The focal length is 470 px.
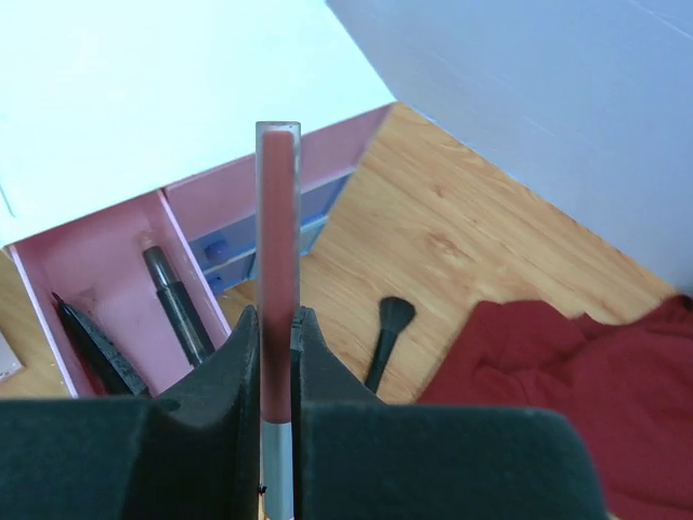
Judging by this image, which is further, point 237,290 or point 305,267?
point 305,267

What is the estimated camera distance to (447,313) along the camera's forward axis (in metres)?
0.523

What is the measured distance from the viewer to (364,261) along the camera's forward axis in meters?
0.516

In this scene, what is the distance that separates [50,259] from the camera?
0.251 metres

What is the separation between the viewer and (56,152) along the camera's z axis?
0.213 meters

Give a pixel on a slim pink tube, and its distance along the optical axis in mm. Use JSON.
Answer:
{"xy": [277, 218], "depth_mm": 131}

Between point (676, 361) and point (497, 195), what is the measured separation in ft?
0.854

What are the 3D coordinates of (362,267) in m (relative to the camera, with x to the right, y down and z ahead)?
(0.016, 0.008, 0.513)

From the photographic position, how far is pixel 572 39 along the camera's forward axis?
1.543ft

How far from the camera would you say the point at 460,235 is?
0.567 meters

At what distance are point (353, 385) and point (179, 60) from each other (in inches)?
9.31

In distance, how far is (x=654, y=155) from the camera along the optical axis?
518 millimetres

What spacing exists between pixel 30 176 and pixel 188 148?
0.075 m

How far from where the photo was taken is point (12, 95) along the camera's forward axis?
0.712ft

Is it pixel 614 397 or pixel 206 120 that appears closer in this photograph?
pixel 206 120

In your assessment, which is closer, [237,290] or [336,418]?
[336,418]

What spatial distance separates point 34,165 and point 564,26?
1.560 ft

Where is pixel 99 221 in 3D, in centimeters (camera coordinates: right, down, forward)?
(-14.4, -2.2, 25.7)
